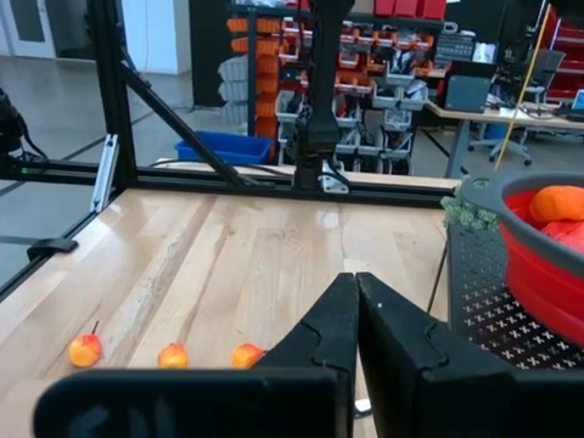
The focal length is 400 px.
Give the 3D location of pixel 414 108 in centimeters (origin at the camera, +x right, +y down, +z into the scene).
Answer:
(73.0, -65.6, 229.1)

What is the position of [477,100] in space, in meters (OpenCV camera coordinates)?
(1.070, -0.684, 2.188)

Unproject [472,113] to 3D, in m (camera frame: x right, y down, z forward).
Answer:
(1.049, -0.611, 2.206)

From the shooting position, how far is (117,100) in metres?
0.721

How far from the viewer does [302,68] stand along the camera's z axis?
97.85 inches

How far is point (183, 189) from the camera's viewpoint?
0.801 meters

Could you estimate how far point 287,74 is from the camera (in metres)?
2.568

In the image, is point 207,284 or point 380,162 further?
point 380,162

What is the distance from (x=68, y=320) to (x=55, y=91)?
5.249 meters

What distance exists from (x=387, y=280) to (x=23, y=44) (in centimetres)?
644.5

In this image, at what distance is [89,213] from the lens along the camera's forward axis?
0.687 meters

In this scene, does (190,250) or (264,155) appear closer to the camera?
(190,250)

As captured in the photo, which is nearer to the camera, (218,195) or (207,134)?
(218,195)

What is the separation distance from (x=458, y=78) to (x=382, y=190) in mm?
1672

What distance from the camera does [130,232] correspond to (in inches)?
25.42

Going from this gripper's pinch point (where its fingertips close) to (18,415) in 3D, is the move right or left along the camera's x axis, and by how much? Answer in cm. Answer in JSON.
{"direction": "left", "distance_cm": 25.6}

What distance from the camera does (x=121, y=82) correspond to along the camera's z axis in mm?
714

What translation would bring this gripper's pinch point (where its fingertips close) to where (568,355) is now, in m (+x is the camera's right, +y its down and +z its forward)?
(0.172, 0.075, 0.146)

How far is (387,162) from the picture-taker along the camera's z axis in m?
2.470

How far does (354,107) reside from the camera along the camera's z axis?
7.757ft

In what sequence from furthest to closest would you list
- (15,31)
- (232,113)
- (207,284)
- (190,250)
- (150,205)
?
(15,31) > (232,113) > (150,205) > (190,250) > (207,284)

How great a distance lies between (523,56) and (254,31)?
225.1 centimetres

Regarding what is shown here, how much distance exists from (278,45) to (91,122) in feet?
7.311

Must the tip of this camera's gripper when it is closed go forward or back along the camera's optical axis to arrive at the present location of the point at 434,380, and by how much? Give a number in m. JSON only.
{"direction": "back", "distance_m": 0.056}

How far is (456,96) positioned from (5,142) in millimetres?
2137

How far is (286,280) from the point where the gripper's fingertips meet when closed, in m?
0.447

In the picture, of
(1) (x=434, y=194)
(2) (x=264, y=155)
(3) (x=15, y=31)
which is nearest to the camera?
(1) (x=434, y=194)
